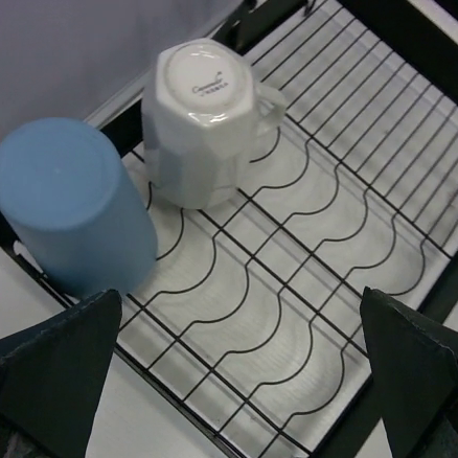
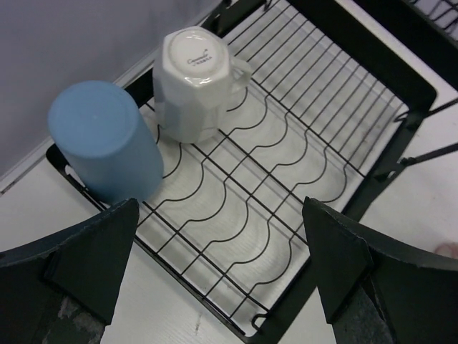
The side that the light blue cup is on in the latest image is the left.
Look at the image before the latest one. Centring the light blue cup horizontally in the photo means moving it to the right.
